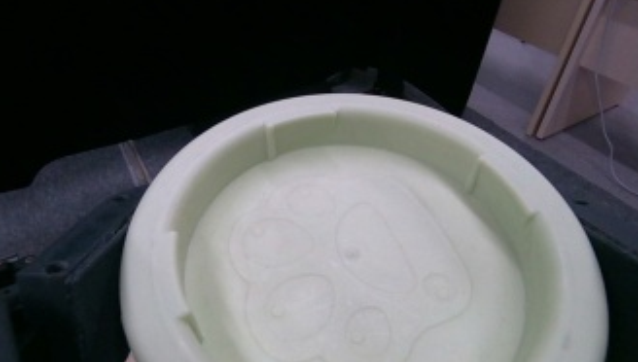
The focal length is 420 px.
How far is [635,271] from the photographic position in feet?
0.21

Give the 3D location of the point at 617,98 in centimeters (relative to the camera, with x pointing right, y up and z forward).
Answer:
(123.9, 34.4, 179.6)

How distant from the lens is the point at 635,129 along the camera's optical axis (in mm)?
1700

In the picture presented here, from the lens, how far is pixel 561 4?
55.79 inches

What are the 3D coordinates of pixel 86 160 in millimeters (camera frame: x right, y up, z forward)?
(-825, 73, 1455)

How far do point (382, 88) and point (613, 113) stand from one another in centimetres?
96.7

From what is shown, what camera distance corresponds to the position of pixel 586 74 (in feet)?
4.99

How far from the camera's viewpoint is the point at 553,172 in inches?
58.97

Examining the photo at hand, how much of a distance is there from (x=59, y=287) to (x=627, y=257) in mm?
84

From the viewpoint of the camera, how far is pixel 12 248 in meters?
1.17

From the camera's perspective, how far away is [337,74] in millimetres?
1555

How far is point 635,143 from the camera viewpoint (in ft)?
5.35

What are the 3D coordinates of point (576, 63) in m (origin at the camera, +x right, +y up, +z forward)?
(0.859, 0.394, 1.436)

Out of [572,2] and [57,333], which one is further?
[572,2]

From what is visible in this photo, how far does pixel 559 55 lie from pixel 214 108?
117.1 cm

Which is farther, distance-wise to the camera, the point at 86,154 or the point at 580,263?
the point at 86,154

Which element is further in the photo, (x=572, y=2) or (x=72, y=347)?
(x=572, y=2)

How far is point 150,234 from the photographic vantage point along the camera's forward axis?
0.07 meters

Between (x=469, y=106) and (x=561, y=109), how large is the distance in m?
0.34

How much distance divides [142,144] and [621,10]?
1.61m

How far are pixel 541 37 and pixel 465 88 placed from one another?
1.168 ft
